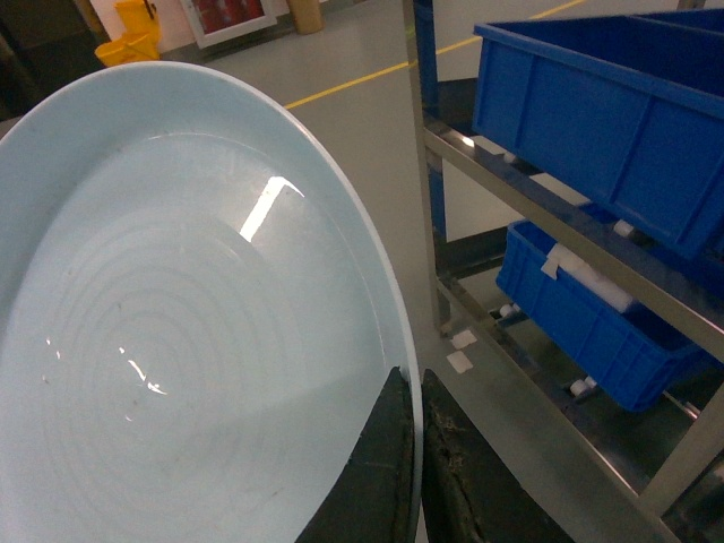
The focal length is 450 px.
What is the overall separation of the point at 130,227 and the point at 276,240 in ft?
0.177

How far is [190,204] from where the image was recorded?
0.433ft

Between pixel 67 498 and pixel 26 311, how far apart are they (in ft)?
0.199

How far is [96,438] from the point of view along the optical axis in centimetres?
13.5

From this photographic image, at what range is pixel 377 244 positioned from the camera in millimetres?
90

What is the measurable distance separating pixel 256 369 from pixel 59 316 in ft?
0.240

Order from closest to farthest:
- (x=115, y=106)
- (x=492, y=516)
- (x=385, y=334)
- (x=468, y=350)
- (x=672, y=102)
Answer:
(x=492, y=516), (x=385, y=334), (x=115, y=106), (x=672, y=102), (x=468, y=350)

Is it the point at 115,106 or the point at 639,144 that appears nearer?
the point at 115,106

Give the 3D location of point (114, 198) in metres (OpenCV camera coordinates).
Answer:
(-0.080, -0.027, 0.141)

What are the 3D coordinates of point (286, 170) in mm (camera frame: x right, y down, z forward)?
(-21, -28, 113)

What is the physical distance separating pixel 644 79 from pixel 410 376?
56.1 centimetres

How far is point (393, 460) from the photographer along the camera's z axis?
0.232 feet

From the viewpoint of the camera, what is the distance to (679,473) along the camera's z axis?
62.3cm

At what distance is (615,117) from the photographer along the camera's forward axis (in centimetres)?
55.0

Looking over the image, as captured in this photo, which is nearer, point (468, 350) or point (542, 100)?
point (542, 100)

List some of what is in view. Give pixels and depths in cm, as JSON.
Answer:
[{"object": "deep blue crate", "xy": [611, 102], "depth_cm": 55.0}]

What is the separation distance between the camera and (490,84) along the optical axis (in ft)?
2.431

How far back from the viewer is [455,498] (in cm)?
6.7
